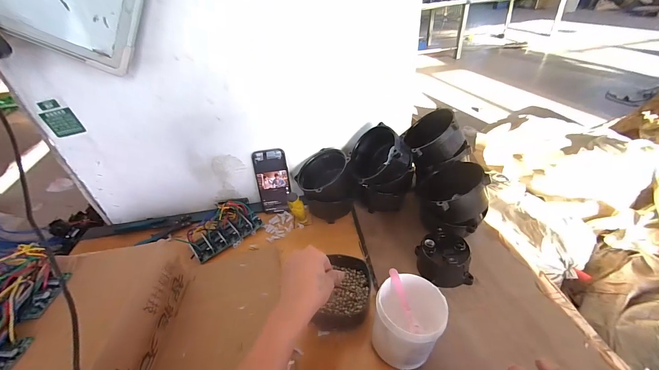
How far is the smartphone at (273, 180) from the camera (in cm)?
70.3
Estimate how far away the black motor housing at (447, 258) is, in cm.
53.3
